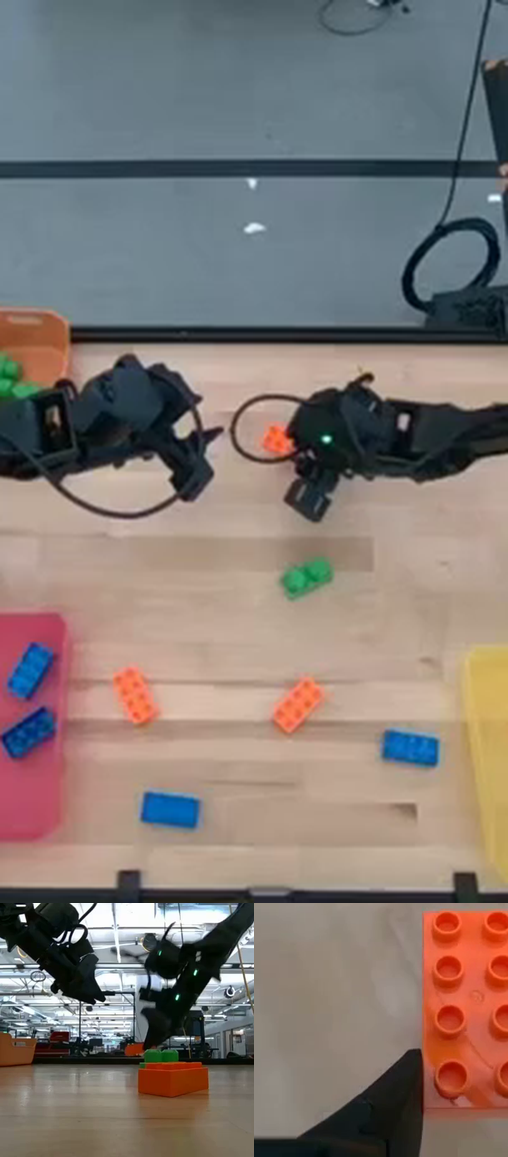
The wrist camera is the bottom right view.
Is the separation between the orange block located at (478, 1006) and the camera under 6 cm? No.
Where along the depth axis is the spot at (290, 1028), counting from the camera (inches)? 6.2
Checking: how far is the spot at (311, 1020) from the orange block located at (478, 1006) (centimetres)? 7.7
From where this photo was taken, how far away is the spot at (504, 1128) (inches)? 5.6
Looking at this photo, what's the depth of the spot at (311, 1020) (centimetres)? 15.7
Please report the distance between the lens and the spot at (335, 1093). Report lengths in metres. 0.150
